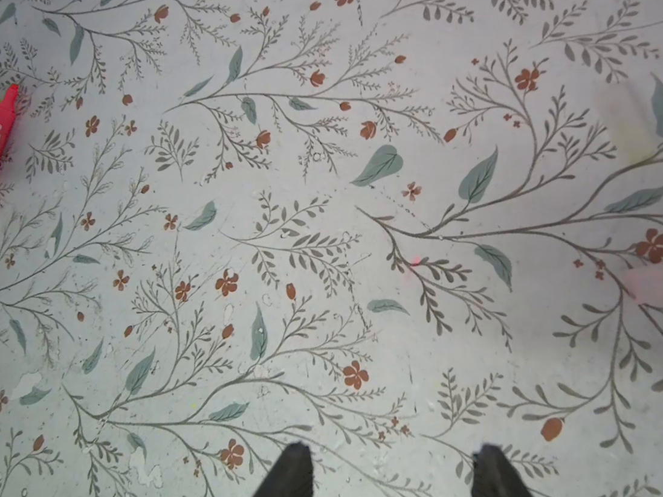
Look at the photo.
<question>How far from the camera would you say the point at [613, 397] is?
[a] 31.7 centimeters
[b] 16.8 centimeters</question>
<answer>[b]</answer>
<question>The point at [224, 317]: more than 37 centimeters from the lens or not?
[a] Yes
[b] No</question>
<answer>[b]</answer>
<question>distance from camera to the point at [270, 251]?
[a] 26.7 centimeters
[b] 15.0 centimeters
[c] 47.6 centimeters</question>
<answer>[a]</answer>
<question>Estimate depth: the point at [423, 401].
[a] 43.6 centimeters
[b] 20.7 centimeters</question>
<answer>[b]</answer>
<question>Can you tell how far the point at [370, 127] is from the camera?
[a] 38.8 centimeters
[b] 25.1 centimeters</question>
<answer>[b]</answer>
